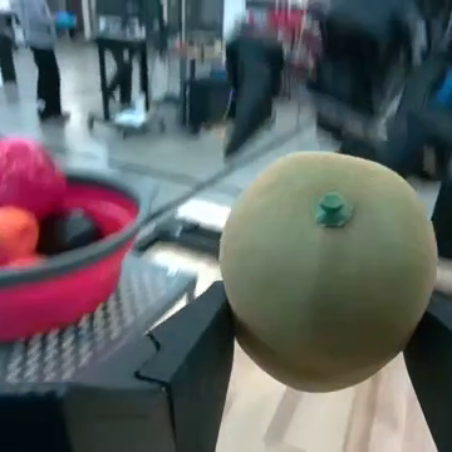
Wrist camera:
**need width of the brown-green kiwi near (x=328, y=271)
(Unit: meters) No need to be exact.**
0.05

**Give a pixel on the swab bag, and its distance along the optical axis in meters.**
Can't see any swab bag.

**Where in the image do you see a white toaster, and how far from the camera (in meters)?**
Not found.

